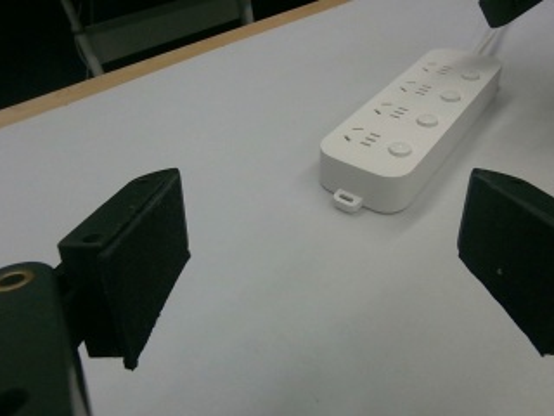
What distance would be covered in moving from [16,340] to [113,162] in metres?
0.305

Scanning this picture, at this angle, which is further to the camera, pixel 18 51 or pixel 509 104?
pixel 18 51

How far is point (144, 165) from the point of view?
326mm

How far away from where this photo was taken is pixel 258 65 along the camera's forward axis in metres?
0.450

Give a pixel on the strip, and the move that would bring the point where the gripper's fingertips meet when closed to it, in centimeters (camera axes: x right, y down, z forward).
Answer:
(411, 130), offset (7.9, -5.7, 15.1)

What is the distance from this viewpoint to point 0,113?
44.5 cm

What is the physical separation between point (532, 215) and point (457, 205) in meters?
0.181

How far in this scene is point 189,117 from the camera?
1.243 feet

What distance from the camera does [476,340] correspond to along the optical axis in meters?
0.181

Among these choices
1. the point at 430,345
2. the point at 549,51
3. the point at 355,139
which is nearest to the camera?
the point at 430,345

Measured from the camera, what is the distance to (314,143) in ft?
1.052

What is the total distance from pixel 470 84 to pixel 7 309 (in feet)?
1.095

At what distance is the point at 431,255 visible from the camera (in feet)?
0.725

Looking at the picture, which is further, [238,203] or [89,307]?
[238,203]

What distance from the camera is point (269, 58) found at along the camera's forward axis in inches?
18.26

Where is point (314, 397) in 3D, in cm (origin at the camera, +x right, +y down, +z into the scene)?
(1.7, 8.8, 17.2)

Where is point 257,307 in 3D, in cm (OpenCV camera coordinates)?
(-1.1, 5.6, 21.1)

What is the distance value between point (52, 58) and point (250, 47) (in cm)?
167.0
